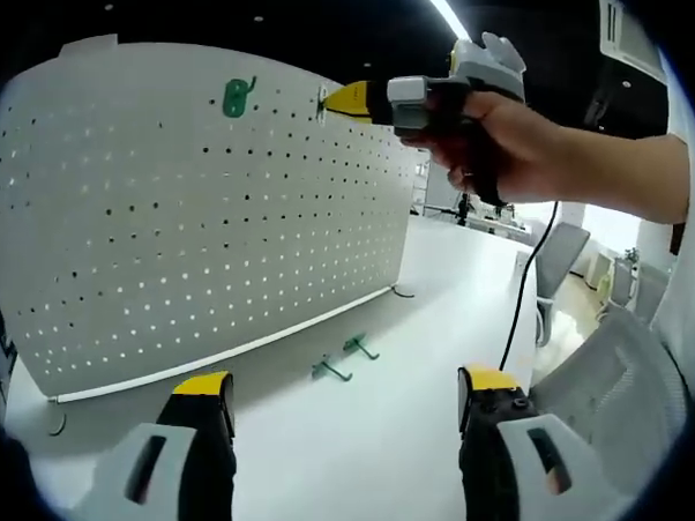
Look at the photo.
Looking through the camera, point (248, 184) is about 24.5 centimetres away.
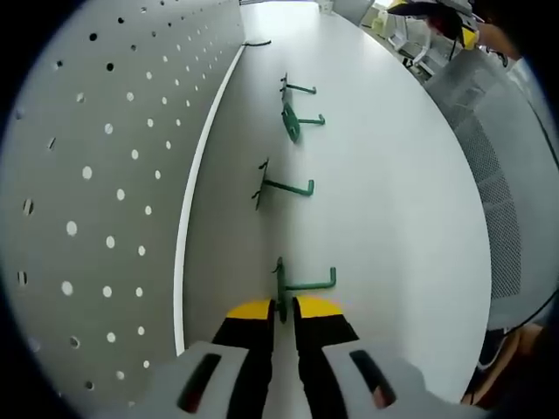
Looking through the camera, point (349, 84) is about 20.1 centimetres away.
